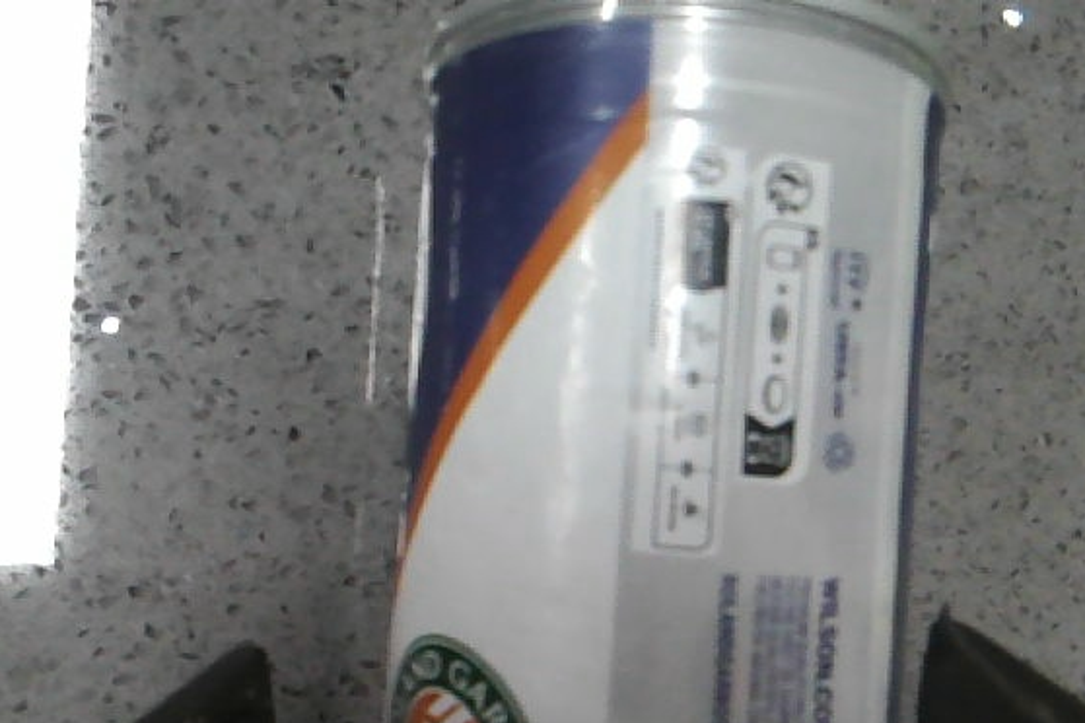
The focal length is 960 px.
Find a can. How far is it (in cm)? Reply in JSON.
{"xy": [671, 306], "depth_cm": 10.1}
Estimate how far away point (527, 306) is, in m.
0.102
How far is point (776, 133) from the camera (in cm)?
10.2
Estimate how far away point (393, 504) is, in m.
0.165
